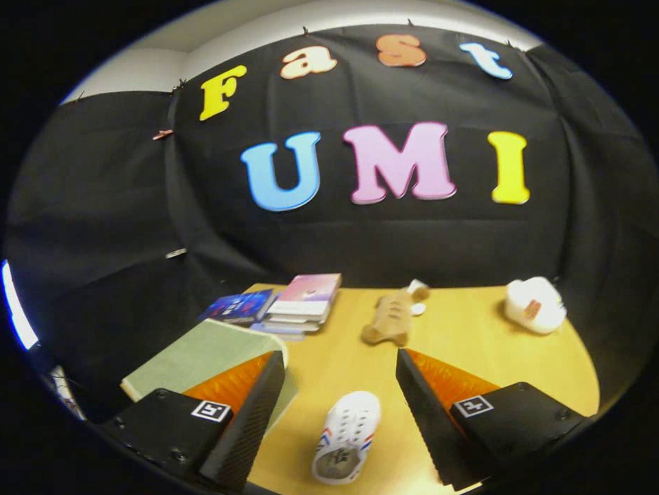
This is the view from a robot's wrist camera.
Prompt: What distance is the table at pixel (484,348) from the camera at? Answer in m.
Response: Roughly 0.391 m from the viewpoint.

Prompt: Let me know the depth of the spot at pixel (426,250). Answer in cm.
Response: Estimated at 77.2 cm.

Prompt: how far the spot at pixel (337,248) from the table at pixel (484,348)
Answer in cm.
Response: 62.4 cm or so.

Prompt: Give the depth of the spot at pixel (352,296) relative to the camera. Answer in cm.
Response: Close to 78.3 cm.

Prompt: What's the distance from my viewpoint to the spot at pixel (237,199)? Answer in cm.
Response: Close to 89.4 cm.

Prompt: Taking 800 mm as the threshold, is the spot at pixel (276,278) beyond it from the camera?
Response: Yes

